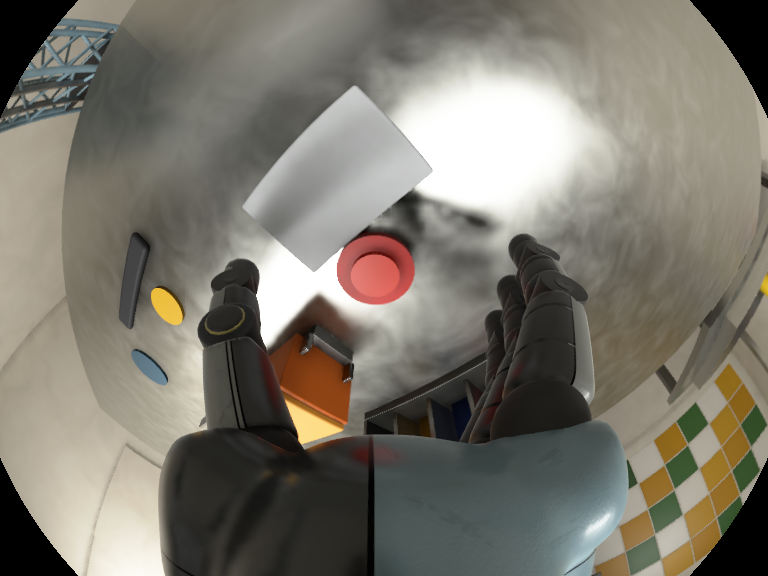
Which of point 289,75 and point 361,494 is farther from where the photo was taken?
point 289,75

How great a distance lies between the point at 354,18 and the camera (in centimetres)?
9.7

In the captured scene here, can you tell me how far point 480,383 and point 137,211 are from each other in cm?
41.7

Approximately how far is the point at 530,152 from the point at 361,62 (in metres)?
0.134

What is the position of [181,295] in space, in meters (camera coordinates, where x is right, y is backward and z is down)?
(-0.218, -0.211, 0.008)

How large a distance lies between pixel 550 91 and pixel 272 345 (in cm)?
34.2

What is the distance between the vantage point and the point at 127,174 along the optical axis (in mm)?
136

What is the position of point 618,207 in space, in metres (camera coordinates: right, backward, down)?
(0.227, -0.161, -0.078)

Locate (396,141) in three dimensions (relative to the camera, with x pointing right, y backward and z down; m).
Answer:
(0.008, -0.143, -0.094)

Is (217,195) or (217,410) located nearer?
(217,410)

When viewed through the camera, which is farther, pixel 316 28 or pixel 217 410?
pixel 316 28

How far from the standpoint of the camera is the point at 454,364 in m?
0.262

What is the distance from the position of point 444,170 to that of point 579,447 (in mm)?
169

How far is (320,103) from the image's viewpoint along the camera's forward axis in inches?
5.19

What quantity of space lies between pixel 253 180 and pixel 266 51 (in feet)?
0.326

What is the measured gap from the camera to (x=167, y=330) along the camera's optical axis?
240mm

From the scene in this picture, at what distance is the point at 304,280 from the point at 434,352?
0.479 feet

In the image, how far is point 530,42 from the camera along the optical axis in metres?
0.098

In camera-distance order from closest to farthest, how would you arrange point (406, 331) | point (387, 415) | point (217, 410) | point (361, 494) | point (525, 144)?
point (361, 494) < point (217, 410) < point (525, 144) < point (406, 331) < point (387, 415)

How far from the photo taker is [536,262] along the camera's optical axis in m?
0.106

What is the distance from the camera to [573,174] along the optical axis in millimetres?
151

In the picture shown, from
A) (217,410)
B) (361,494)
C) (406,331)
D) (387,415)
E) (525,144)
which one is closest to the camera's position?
(361,494)

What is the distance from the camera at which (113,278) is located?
7.75 inches
